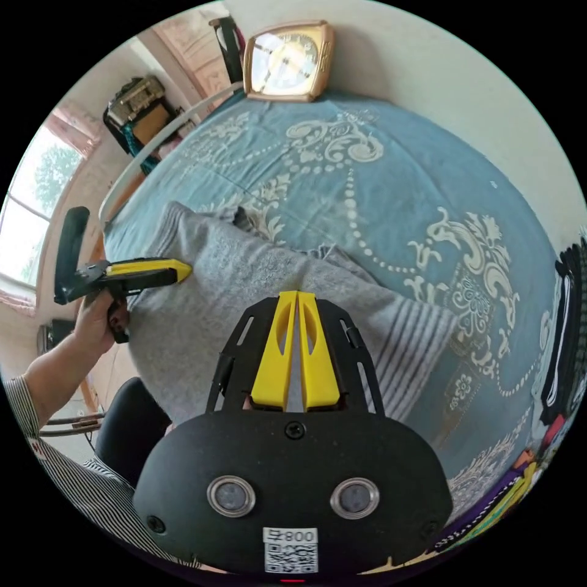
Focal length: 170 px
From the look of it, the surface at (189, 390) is 20.0cm from the camera.
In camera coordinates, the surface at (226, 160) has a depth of 30.9cm.
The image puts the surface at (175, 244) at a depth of 25.7cm.
